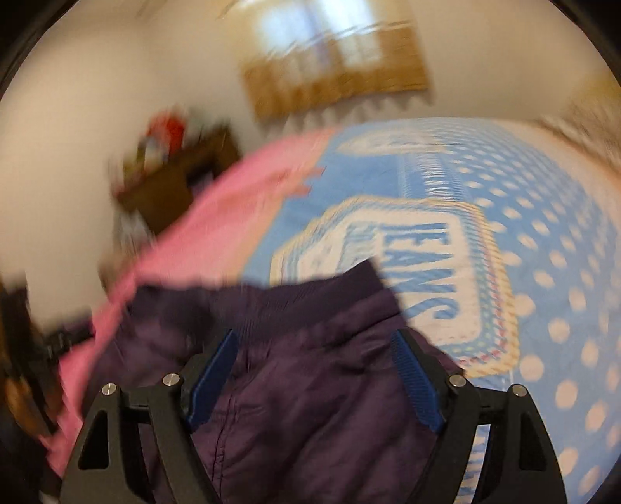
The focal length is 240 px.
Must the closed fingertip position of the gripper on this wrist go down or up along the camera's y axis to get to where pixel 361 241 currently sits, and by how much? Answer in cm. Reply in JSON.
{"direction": "up", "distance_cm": 7.3}

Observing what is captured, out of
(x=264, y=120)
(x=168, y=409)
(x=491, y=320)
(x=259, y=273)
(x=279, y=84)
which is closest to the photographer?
(x=168, y=409)

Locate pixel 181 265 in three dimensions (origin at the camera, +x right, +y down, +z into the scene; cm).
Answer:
(-26.7, -0.2, 43.6)

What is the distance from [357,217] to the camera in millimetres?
391

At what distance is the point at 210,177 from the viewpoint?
177.8 cm

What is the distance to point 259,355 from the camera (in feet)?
0.747

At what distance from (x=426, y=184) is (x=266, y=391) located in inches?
17.49

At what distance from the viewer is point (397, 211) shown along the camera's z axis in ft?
1.229

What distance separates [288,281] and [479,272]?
0.249m

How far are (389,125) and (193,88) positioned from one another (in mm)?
1991

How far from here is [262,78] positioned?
1.434 metres

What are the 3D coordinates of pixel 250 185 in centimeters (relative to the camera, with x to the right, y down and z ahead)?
(-18.1, -23.6, 65.7)

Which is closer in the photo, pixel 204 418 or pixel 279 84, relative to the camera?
pixel 204 418

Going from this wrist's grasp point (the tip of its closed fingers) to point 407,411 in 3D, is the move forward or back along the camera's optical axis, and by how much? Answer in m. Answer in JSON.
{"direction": "forward", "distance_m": 0.022}

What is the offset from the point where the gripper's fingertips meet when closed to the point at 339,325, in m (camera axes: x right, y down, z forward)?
(0.023, 0.018, 0.089)

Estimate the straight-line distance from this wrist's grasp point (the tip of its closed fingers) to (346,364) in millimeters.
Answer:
87

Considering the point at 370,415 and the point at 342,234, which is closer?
the point at 370,415

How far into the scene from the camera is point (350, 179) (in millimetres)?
511

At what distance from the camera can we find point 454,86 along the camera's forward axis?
3.636ft

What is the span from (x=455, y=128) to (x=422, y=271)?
2.577ft

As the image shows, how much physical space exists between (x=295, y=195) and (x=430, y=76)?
62.78 inches

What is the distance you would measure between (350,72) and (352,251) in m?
1.663

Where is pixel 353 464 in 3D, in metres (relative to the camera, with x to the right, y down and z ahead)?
(0.030, 0.146, 0.129)

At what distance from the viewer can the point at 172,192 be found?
1.358 m

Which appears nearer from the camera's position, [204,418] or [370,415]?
[204,418]

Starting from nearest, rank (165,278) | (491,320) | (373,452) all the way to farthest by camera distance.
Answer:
(373,452) → (491,320) → (165,278)

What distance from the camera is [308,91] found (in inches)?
57.20
